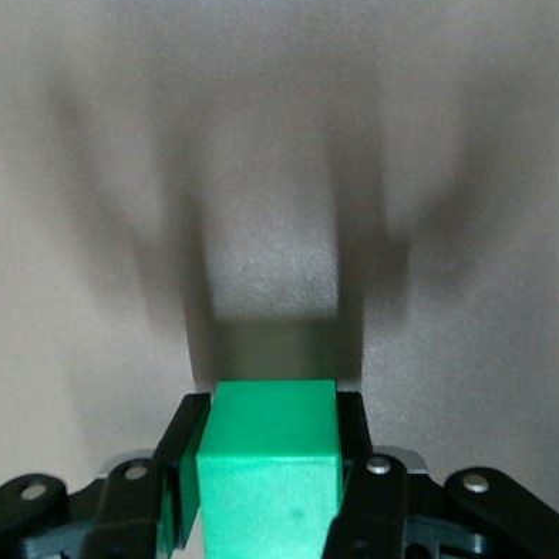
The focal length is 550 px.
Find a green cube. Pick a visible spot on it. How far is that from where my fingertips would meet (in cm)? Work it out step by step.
Where the fingertips would meet: at (271, 420), depth ≈ 16.4 cm
Green cube: at (272, 467), depth ≈ 12.4 cm
Forward = object depth - fingertip depth = 12.4 - 16.4 = -4.0 cm
Right of the fingertips ≈ 0.3 cm
Down from the fingertips ≈ -0.4 cm
Straight-line distance = sqrt(forward^2 + right^2 + down^2) = sqrt((-4.0)^2 + 0.3^2 + (-0.4)^2) = 4.0 cm
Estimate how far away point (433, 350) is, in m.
0.167
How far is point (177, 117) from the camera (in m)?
0.140
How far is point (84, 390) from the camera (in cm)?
17.3
